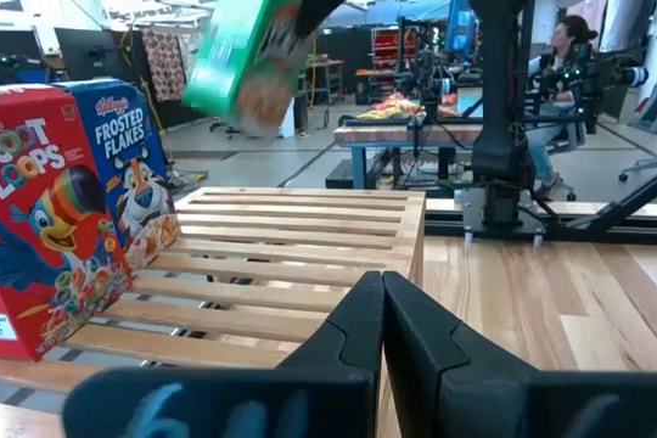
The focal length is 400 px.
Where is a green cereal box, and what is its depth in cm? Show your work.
Pixel: (242, 84)
Opposite edges: (204, 41), (297, 74)
Apparent size = sqrt((297 - 204)**2 + (74 - 41)**2) = 99 px
True size ~ 7.1 cm
Depth = focal length * true size / apparent size = 400 * 7.1 / 99 = 28.7 cm
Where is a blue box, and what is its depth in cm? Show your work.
Pixel: (121, 129)
Opposite edges: (95, 80), (163, 247)
Apparent size = sqrt((163 - 95)**2 + (247 - 80)**2) = 180 px
True size ~ 12.0 cm
Depth = focal length * true size / apparent size = 400 * 12.0 / 180 = 26.7 cm
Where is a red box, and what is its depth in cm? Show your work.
Pixel: (43, 267)
Opposite edges: (43, 85), (43, 353)
Apparent size = 353 - 85 = 268 px
True size ~ 13.3 cm
Depth = focal length * true size / apparent size = 400 * 13.3 / 268 = 19.9 cm
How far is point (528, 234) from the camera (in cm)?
62.8
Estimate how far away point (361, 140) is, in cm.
170.5
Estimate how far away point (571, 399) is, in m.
0.035
